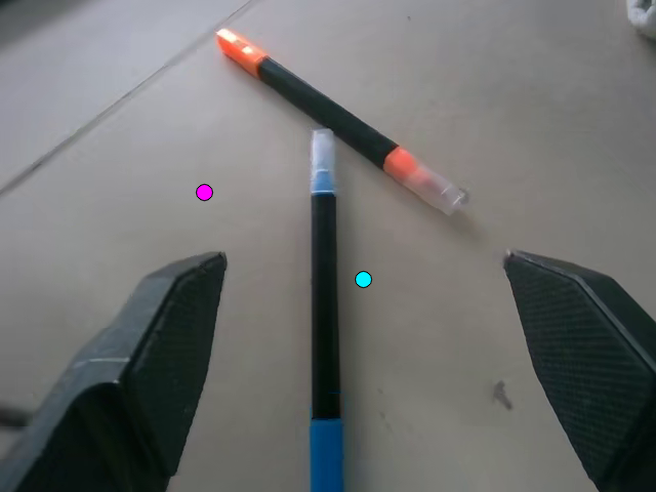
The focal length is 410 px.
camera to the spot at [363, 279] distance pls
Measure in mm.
132mm

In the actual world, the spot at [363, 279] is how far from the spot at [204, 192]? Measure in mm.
66mm

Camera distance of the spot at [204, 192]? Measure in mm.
148mm

